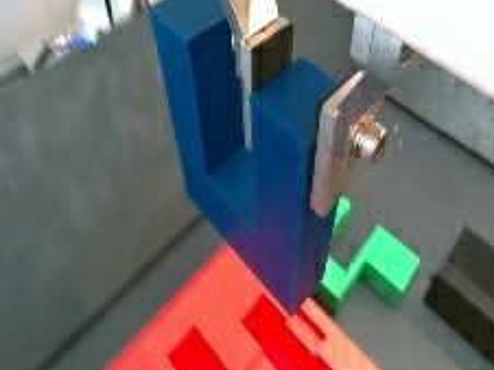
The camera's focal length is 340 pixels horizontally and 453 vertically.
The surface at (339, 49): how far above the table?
approximately 4.0 cm
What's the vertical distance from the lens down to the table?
approximately 36.5 cm
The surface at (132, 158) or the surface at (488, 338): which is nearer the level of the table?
the surface at (488, 338)
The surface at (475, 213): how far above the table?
approximately 0.0 cm
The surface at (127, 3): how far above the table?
approximately 11.8 cm
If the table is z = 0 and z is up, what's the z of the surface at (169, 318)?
approximately 5.4 cm
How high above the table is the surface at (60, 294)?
approximately 3.6 cm
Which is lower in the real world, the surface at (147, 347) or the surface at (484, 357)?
the surface at (484, 357)
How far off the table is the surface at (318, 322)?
approximately 5.3 cm
